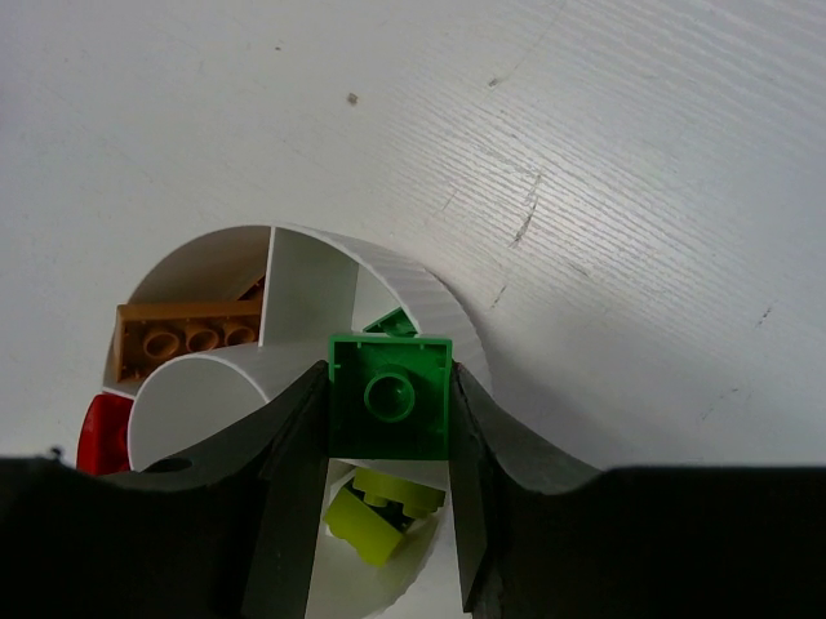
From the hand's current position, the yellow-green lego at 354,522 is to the left.
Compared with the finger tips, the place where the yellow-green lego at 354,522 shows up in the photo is lower.
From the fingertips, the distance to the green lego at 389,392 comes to 1.4 centimeters.
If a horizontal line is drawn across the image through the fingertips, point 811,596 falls below it.
